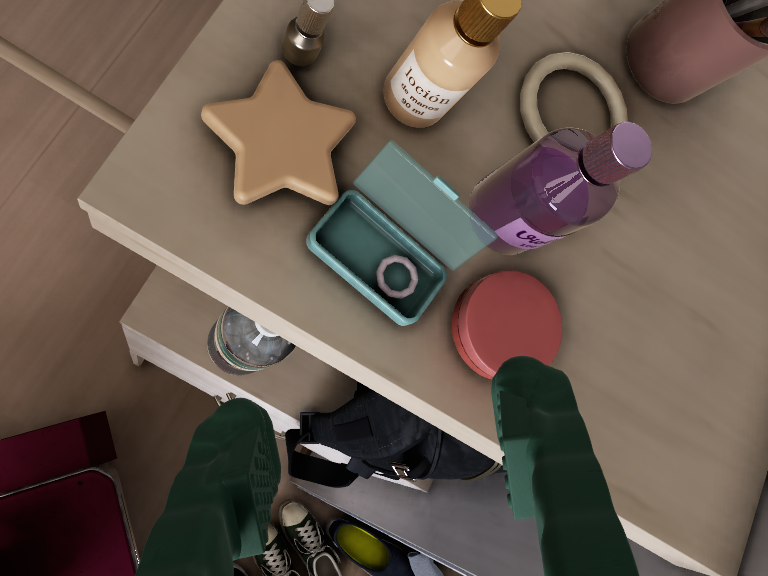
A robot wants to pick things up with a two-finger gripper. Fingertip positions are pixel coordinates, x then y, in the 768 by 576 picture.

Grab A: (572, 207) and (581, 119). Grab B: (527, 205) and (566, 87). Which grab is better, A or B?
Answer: A

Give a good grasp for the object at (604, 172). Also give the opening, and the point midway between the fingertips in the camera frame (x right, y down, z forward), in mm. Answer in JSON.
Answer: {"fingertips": [[569, 127], [612, 207]], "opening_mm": 46, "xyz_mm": [105, -61, 340]}

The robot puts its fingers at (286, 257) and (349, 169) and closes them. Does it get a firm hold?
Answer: Yes

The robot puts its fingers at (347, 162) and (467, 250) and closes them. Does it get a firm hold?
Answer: No

